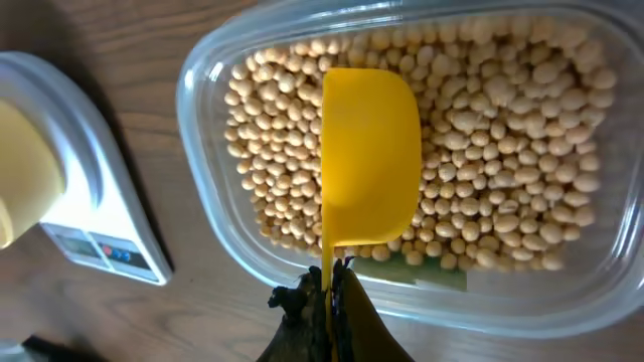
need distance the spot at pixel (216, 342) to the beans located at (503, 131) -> The direct distance between the spot at pixel (216, 342) and the beans located at (503, 131) works out to 14.0 in.
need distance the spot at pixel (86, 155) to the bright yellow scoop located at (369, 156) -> The direct distance between the spot at pixel (86, 155) and the bright yellow scoop located at (369, 156) works out to 9.3 in.
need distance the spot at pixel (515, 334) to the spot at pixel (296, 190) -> The direct distance between the spot at pixel (515, 334) and the spot at pixel (296, 190) works out to 3.9 in.
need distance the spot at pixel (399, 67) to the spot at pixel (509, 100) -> The direct distance between the spot at pixel (399, 67) and the spot at pixel (509, 100) works out to 1.6 in.
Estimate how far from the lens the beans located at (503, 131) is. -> The z-distance from the camera to the beans located at (503, 131) is 4.7 in.
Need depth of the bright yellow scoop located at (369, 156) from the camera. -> The bright yellow scoop located at (369, 156) lies at roughly 4.0 in from the camera.
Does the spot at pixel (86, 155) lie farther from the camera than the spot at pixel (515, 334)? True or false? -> true
